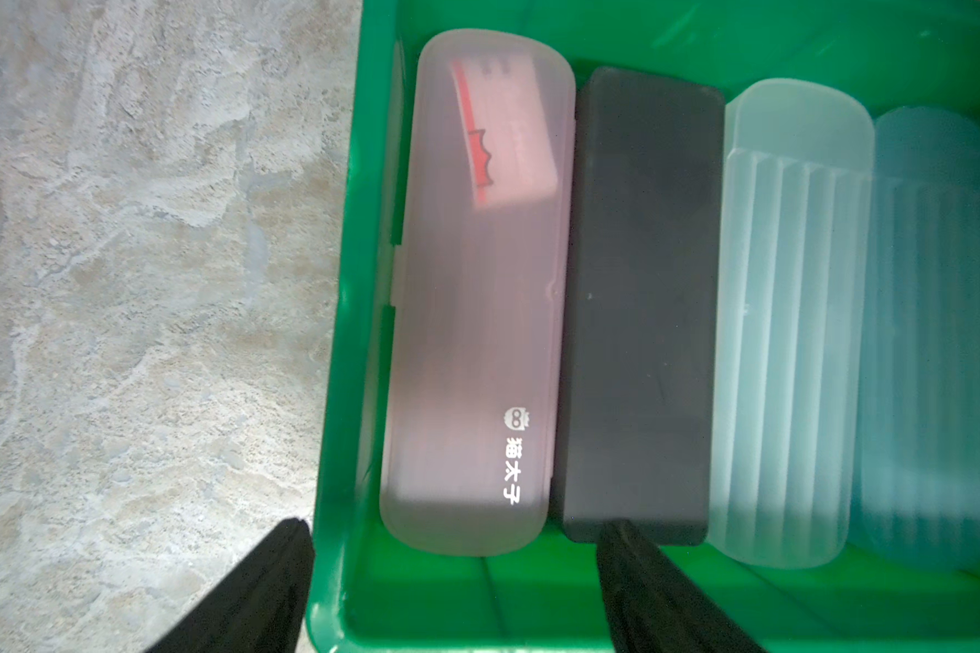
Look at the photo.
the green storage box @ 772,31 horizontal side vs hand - right
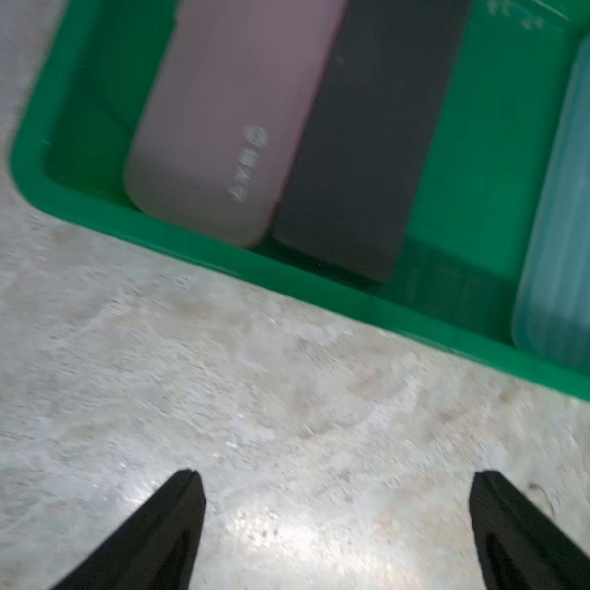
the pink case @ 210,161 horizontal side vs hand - left
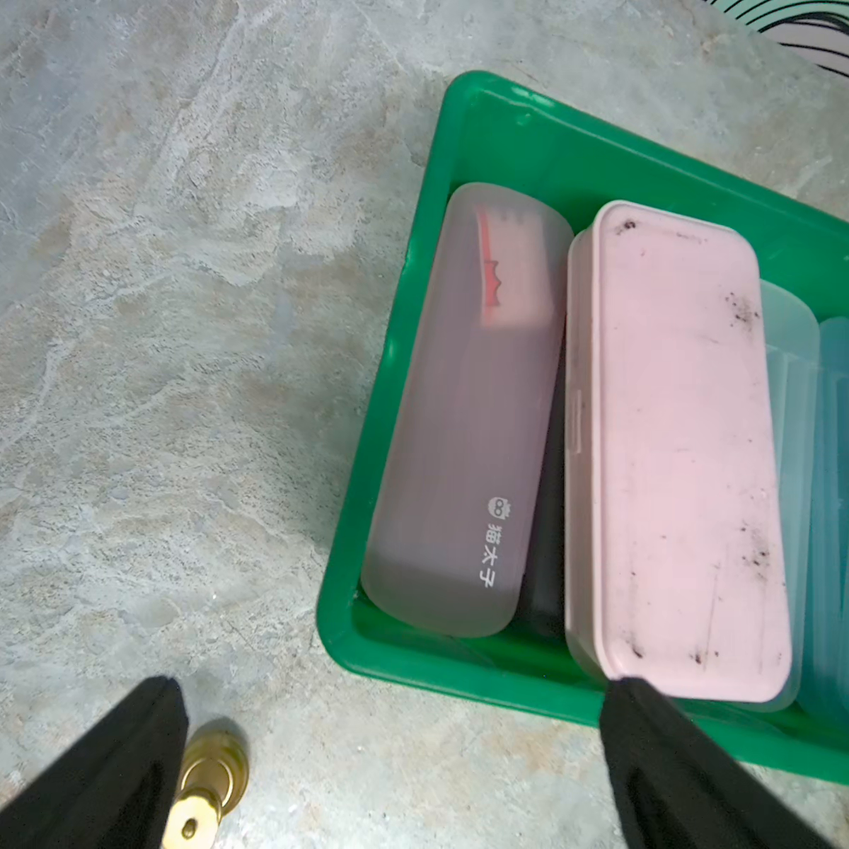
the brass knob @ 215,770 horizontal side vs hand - left
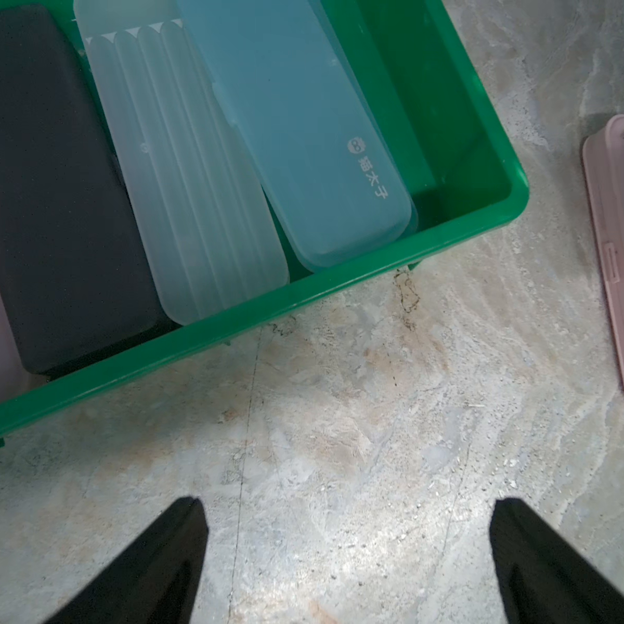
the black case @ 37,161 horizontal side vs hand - left
